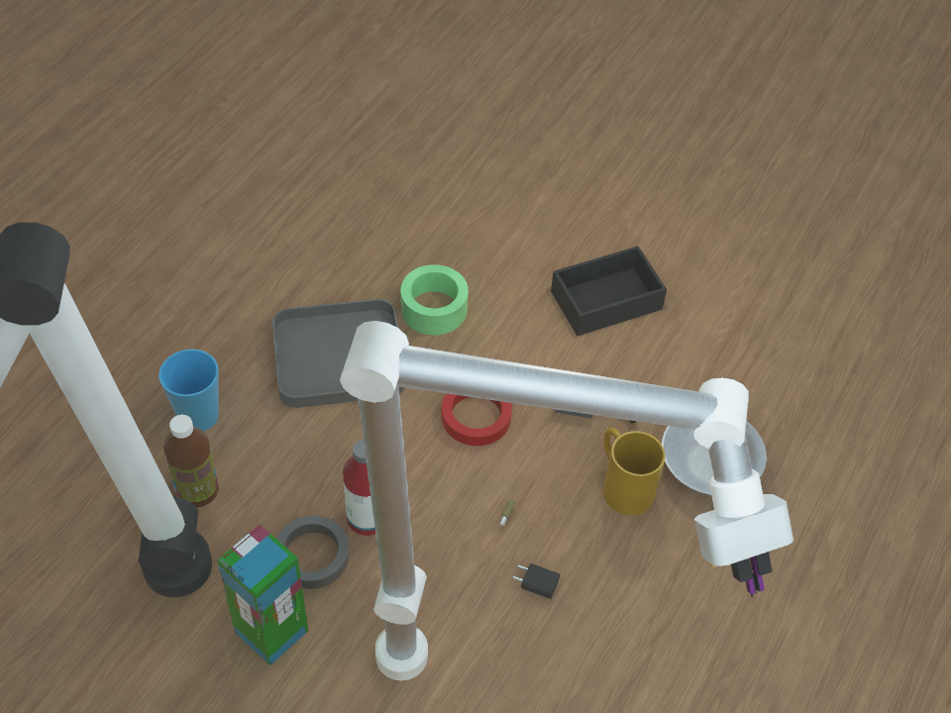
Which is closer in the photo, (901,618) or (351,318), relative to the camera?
(901,618)

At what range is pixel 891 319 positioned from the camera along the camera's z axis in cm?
216.9

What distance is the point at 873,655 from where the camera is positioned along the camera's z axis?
1803mm

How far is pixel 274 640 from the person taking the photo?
1.726 metres

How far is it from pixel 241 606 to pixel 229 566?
0.278 feet

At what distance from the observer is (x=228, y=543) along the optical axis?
187.4 centimetres

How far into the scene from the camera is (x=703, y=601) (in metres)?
1.843

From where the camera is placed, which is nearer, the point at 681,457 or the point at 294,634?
the point at 294,634

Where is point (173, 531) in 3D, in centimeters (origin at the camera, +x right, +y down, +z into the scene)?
(-39.5, 22.9, 173.0)

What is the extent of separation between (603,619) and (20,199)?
4.033 ft

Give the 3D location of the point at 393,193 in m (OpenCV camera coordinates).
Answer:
(-0.142, -0.284, 2.305)

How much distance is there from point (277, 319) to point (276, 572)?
0.588 metres

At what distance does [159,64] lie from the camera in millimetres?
2489

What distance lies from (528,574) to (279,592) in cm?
36.8

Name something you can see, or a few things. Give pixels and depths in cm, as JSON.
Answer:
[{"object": "tray", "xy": [320, 349], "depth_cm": 208.7}, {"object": "bin", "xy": [607, 290], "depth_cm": 218.2}]

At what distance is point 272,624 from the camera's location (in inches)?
66.61

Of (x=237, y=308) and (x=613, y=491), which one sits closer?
(x=613, y=491)

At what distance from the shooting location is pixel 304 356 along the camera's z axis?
6.812 feet
